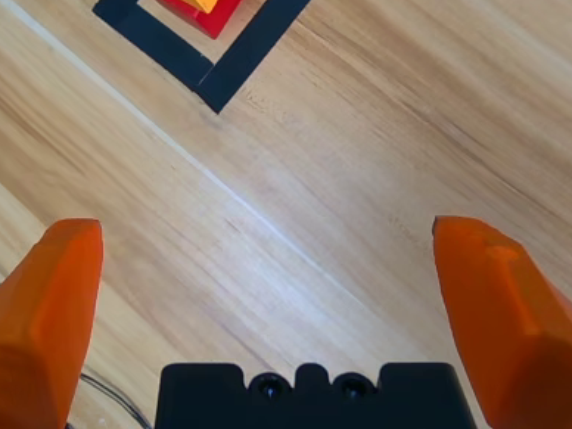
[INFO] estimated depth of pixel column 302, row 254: 32.0 cm.
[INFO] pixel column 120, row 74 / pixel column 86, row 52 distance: 2.6 cm.
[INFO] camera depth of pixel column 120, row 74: 33.4 cm.
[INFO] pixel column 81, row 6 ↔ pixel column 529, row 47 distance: 25.3 cm.
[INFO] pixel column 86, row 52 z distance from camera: 33.7 cm.
